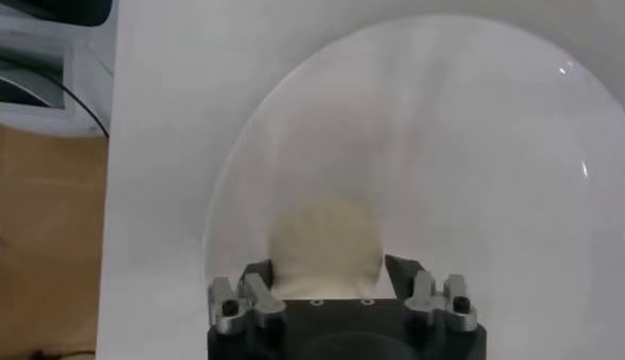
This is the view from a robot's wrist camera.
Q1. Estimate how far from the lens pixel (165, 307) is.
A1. approx. 23.6 centimeters

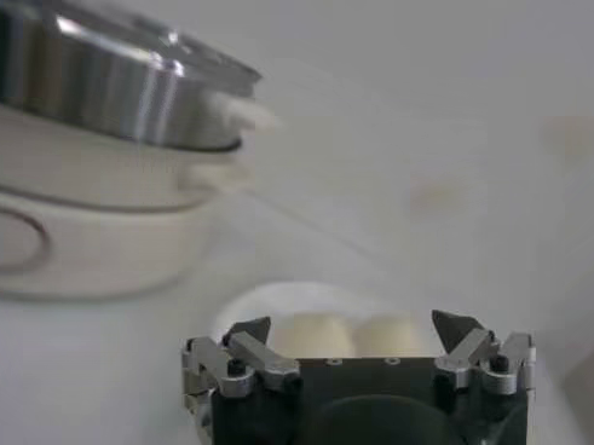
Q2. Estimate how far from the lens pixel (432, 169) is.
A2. approx. 61.9 centimeters

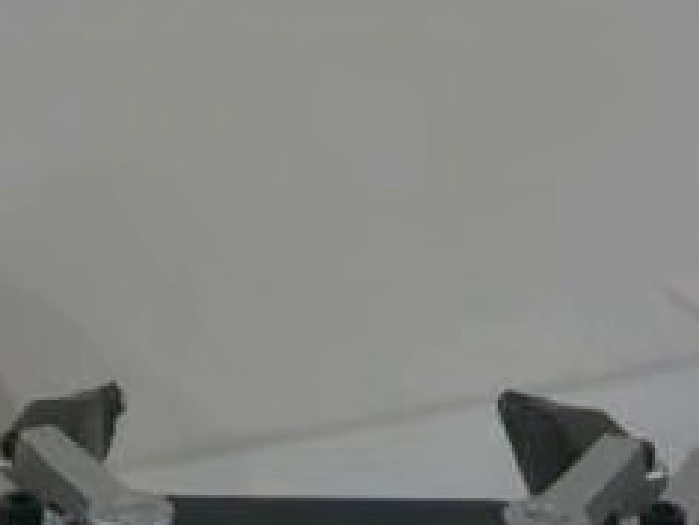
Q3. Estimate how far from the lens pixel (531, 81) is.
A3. approx. 68.2 centimeters

